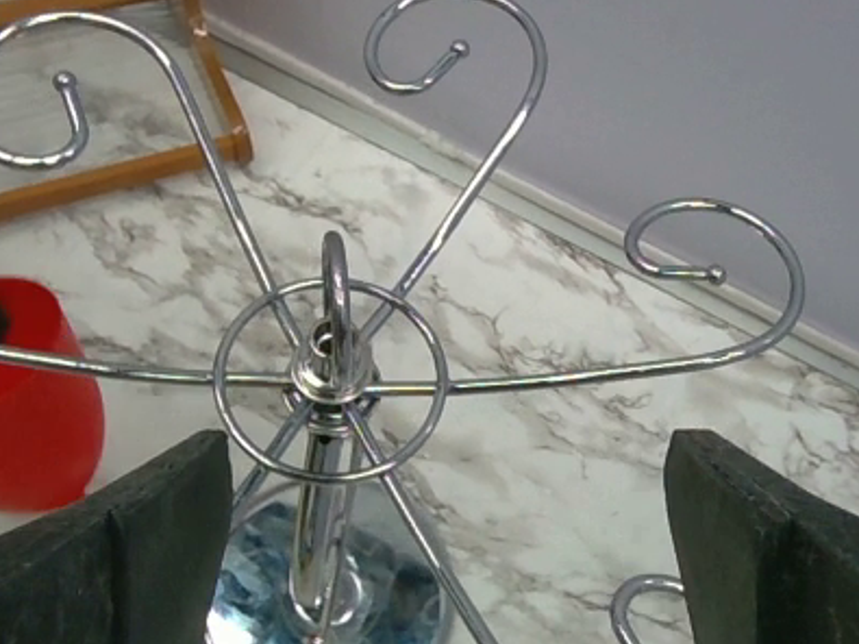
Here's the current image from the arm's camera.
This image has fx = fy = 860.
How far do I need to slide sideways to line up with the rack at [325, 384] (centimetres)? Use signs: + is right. -3.1
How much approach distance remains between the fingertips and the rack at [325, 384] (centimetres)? 4.1
